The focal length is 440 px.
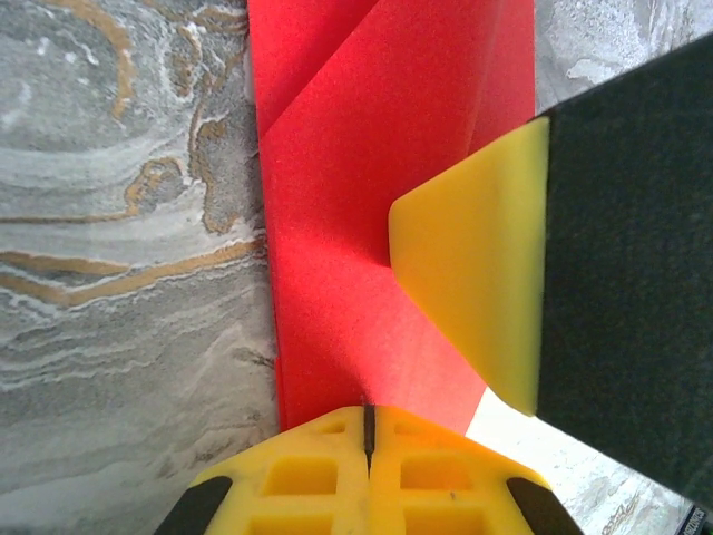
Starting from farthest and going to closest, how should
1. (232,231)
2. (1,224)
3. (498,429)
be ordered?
1. (498,429)
2. (232,231)
3. (1,224)

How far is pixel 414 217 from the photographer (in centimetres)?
7.7

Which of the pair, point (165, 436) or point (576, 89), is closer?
point (165, 436)

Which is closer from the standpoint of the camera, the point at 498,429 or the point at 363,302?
the point at 363,302

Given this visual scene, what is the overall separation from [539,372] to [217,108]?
6.3 centimetres

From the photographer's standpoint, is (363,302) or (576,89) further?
(576,89)

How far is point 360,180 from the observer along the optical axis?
0.09 metres

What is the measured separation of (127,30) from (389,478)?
7.5 cm

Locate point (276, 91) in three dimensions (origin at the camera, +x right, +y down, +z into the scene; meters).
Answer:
(-0.015, -0.031, 0.078)

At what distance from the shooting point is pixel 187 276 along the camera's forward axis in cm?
7.2

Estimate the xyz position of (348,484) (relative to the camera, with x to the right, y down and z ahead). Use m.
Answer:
(-0.002, 0.031, 0.062)

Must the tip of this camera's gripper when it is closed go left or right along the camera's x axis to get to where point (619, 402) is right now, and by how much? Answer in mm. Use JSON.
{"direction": "right", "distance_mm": 28}

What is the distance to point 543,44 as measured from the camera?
0.14 metres

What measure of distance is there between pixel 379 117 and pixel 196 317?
5.4 cm

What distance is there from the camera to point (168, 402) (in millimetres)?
72

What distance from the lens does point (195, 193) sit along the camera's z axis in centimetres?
7.2

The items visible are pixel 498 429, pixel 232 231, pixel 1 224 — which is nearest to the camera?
pixel 1 224

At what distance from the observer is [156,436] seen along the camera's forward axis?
0.07 m

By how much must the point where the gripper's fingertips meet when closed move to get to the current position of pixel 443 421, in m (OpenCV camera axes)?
(0.021, 0.006, 0.023)

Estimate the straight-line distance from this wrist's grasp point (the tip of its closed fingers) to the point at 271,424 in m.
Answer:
0.02

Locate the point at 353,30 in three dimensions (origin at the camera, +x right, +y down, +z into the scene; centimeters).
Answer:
(-0.2, -4.7, 8.6)

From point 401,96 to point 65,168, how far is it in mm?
66

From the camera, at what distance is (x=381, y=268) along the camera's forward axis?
95 mm

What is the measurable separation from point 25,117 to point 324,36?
0.05 metres

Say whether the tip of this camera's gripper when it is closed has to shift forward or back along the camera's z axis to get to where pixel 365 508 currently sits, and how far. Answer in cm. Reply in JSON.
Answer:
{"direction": "back", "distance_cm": 3.6}

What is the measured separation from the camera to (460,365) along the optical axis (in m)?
0.12
